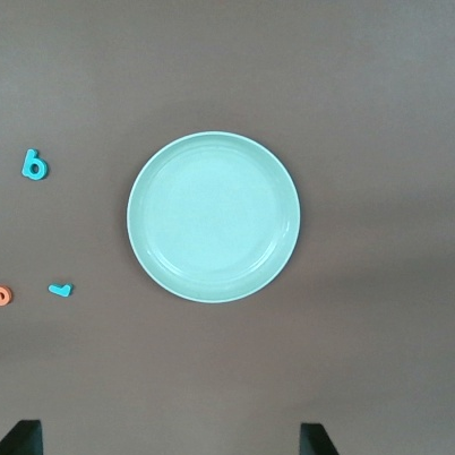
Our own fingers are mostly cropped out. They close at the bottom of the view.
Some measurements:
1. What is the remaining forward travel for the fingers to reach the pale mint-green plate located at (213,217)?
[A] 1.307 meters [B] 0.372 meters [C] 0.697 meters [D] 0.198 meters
B
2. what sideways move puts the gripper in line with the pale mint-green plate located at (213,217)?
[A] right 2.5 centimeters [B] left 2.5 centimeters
A
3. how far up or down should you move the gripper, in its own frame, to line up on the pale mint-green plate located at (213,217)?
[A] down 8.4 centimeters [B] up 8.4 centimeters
B
